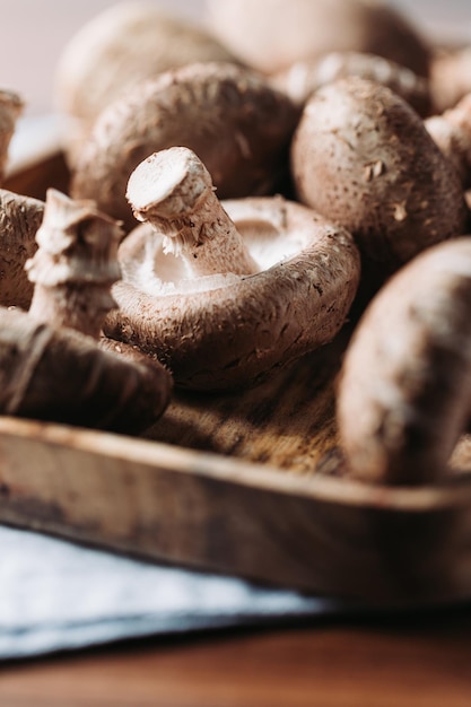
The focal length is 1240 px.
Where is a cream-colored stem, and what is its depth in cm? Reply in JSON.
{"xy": [188, 214], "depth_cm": 26.7}
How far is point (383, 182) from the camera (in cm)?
29.5
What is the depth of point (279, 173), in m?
0.341
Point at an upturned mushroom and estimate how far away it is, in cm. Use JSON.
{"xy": [226, 277], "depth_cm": 28.3}
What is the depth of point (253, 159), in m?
0.331
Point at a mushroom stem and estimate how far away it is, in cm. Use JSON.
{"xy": [73, 265], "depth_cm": 24.5}
